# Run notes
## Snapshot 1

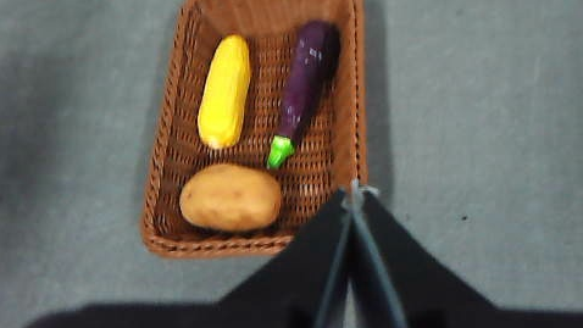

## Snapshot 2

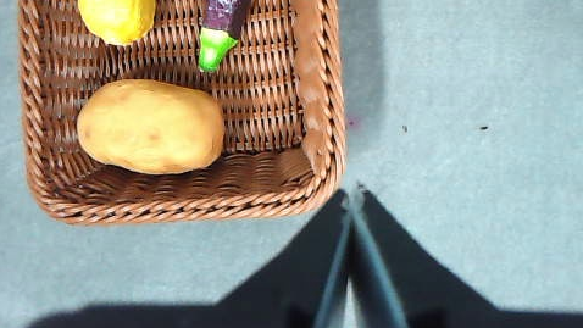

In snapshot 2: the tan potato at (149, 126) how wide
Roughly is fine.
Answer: 56 mm
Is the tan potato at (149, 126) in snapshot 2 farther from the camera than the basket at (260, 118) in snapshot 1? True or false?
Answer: false
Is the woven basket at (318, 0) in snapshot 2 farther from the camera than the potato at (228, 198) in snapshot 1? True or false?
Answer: false
